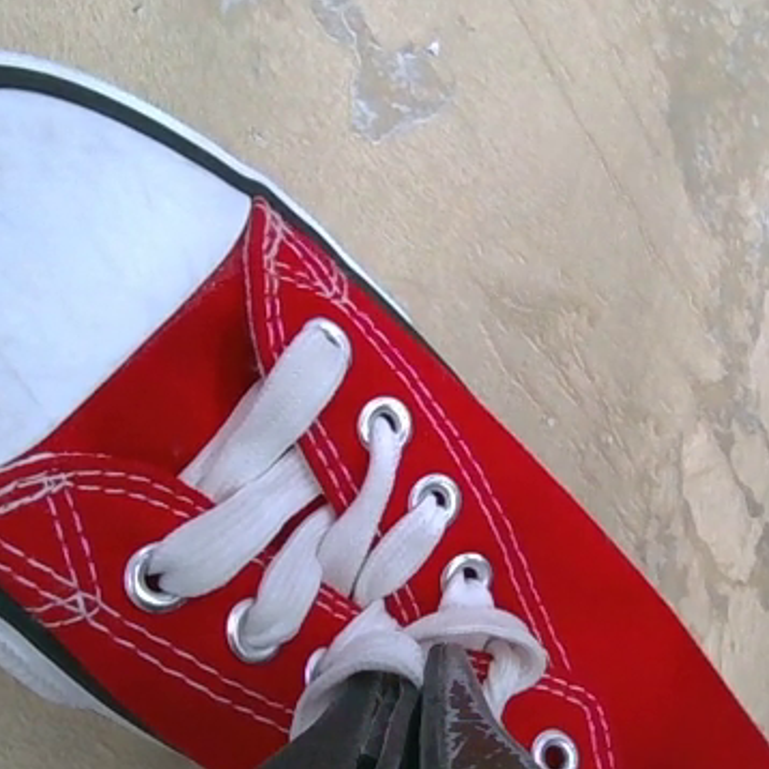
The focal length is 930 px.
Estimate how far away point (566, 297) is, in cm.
23.6
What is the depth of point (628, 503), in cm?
23.8
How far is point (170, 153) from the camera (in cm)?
13.8
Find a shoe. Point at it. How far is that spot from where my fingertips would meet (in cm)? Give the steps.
Where the fingertips would meet: pixel (420, 668), depth ~ 14.8 cm
Shoe: pixel (149, 439), depth ~ 12.8 cm
Forward = object depth - fingertip depth = 12.8 - 14.8 = -2.0 cm
Right of the fingertips ~ -3.7 cm
Down from the fingertips ~ -3.5 cm
Total distance = sqrt(forward**2 + right**2 + down**2) = sqrt((-2.0)**2 + (-3.7)**2 + (-3.5)**2) = 5.5 cm
